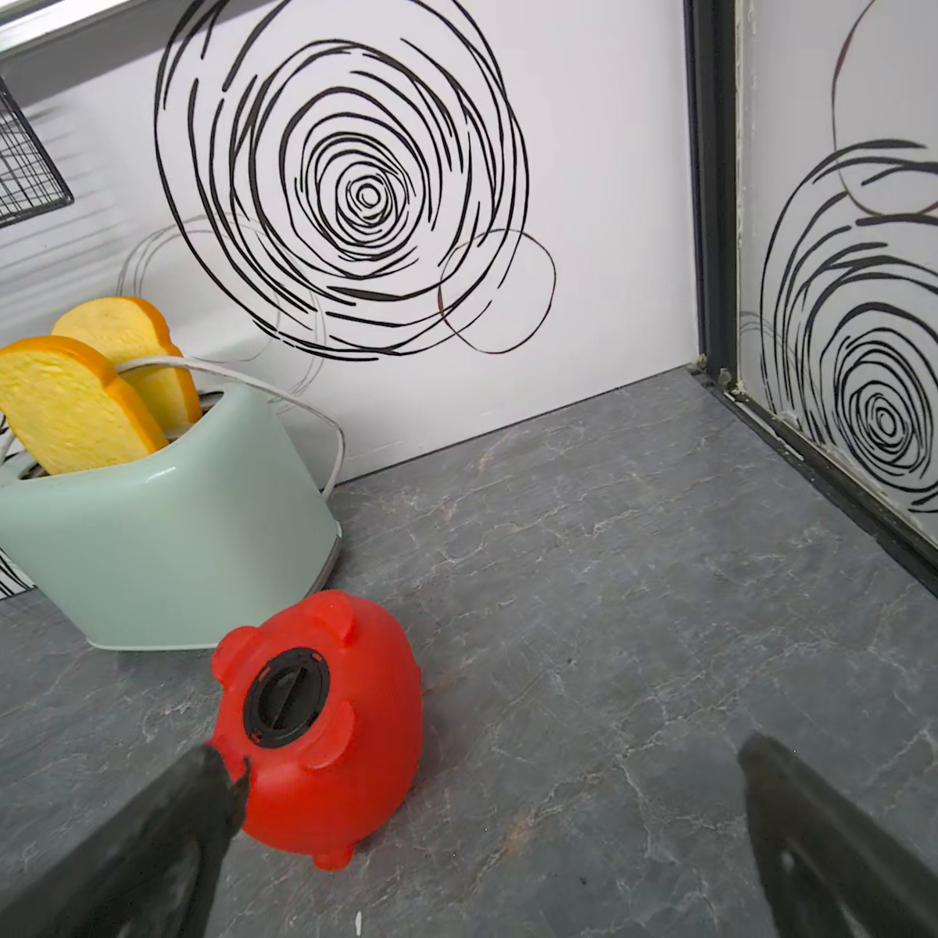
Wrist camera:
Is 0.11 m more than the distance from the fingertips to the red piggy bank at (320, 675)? no
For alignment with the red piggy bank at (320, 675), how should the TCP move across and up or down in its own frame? left by 0.080 m and down by 0.108 m
